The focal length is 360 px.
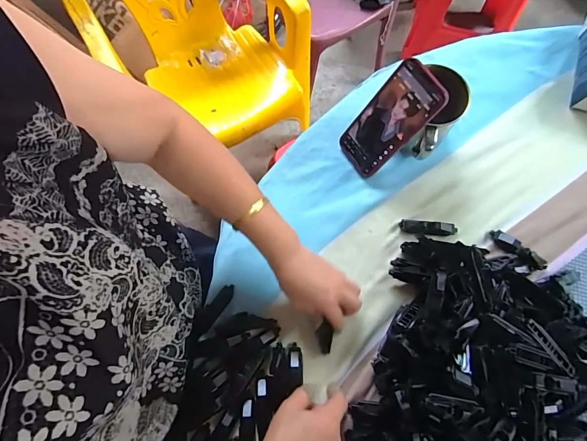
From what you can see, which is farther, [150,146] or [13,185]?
[150,146]

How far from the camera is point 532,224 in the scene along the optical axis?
0.521 m

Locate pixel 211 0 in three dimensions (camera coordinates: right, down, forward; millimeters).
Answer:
(-264, -705, 1138)

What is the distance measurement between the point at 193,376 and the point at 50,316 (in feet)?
0.920

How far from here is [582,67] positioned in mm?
572

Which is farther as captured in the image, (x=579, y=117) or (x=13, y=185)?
(x=579, y=117)

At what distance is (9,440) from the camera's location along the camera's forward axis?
201 millimetres

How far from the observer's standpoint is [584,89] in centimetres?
55.5

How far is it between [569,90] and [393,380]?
1.792 feet

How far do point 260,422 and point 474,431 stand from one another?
245mm

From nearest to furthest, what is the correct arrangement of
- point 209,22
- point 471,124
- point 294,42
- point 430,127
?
point 430,127
point 471,124
point 294,42
point 209,22

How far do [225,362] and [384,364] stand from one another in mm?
204

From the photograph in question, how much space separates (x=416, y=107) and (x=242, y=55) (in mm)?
888

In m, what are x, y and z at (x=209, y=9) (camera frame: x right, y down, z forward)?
(-0.273, -0.682, 1.151)

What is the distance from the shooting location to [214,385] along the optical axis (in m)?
0.453

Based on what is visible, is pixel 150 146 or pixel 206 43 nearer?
pixel 150 146

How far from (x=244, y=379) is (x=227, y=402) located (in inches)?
1.39

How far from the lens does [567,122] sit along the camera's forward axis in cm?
56.8

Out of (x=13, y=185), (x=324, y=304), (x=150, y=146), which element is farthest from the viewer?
(x=324, y=304)

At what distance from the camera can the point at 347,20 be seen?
1.156m

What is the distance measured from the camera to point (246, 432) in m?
0.444

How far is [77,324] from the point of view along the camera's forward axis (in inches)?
8.63

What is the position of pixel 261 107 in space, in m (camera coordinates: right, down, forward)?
(-0.099, -0.345, 1.089)
